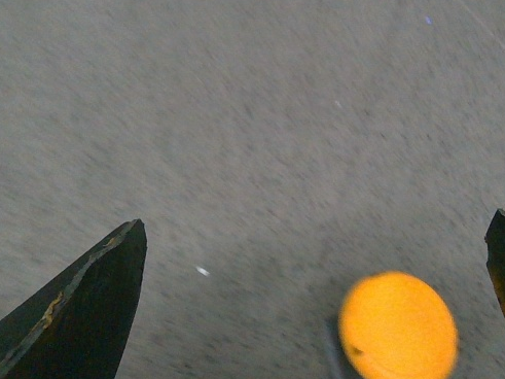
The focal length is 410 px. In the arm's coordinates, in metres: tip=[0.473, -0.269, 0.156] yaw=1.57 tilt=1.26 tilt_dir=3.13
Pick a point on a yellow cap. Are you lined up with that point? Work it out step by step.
Yellow cap: at (398, 330)
Going straight down, the gripper lands at: (278, 364)
Offset right in the image ≈ 0.036 m
Offset up in the image ≈ -0.008 m, ignoring height (the point only appears above the landing spot because of the viewpoint)
Image right, in the arm's axes = (cos(yaw), sin(yaw)) = (cos(1.57), sin(1.57)) = (0.001, 1.000)
Image up, in the arm's axes = (-sin(yaw), cos(yaw)) = (-1.000, 0.001)
Move = offset right × image right + offset up × image up = 0.036 × (0.001, 1.000) + (-0.008) × (-1.000, 0.001) = (0.008, 0.036) m
Goal = tip + move = (0.473, -0.269) + (0.008, 0.036) = (0.481, -0.233) m
Distance to move = √(0.008² + 0.036²) = 0.037 m
Lined up (within 0.02 m)? 0.037 ≥ 0.02, so no
